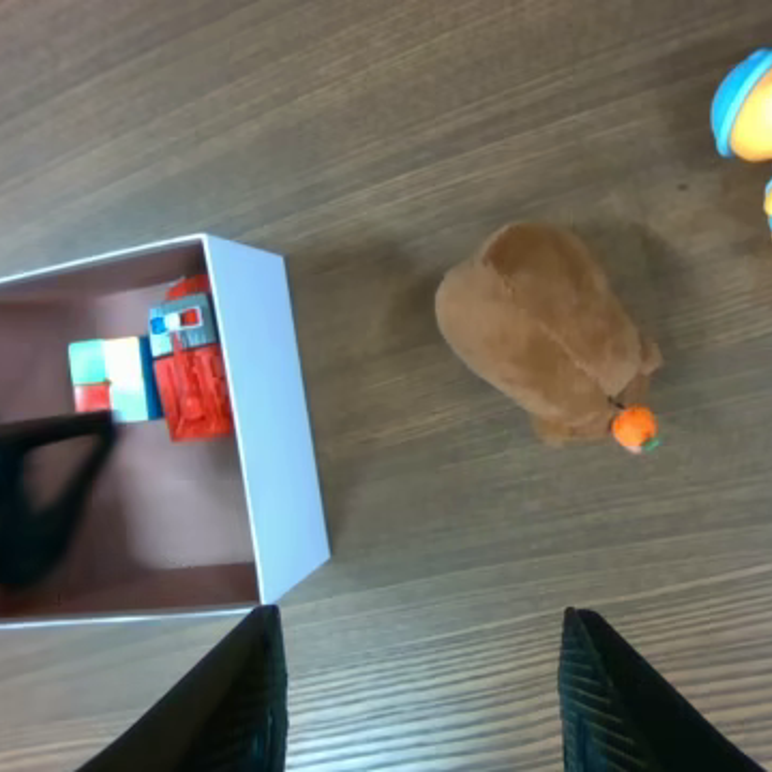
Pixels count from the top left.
Seen from the camera, does reaching the red toy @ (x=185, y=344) from its left put the hand between the plush and the red toy? no
If the robot finishes with the plush and moves on to the red toy, is its sideways motion in the image to the right or left? left
